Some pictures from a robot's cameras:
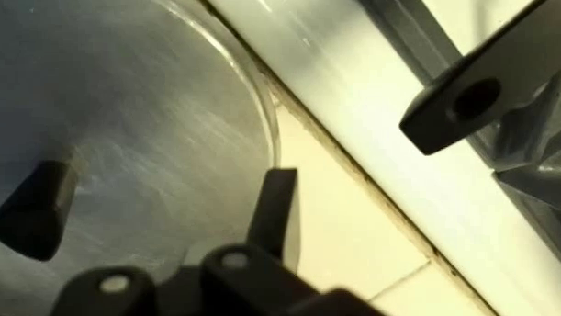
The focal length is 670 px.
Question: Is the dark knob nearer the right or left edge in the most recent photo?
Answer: left

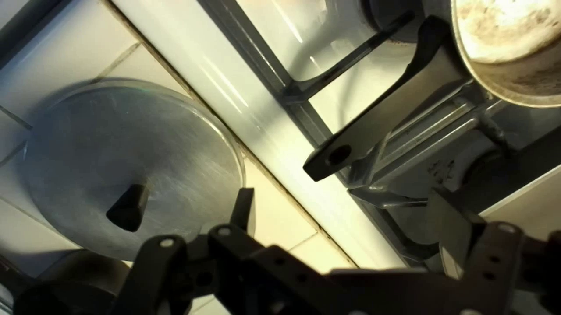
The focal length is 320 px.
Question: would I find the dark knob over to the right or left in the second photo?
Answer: left

